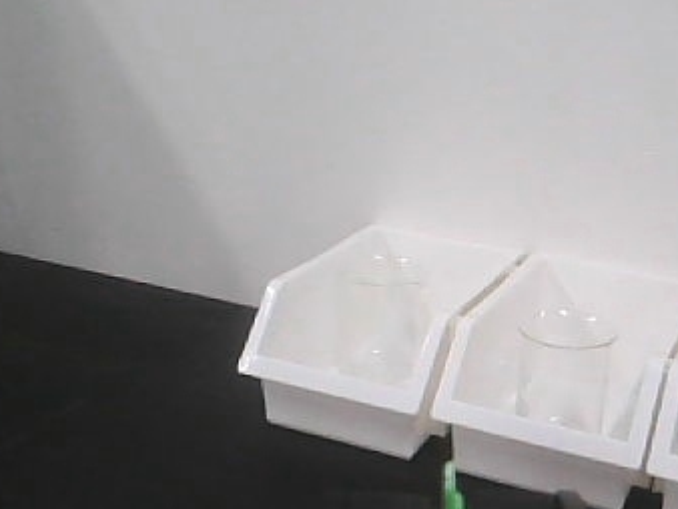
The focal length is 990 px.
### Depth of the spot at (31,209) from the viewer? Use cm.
about 113.9 cm

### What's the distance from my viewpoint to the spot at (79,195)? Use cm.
about 110.2 cm

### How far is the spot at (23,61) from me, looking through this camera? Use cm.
about 108.4 cm

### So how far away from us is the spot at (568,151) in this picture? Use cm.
about 83.2 cm

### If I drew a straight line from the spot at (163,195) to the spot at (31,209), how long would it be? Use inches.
about 7.1 in

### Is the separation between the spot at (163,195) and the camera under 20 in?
nope

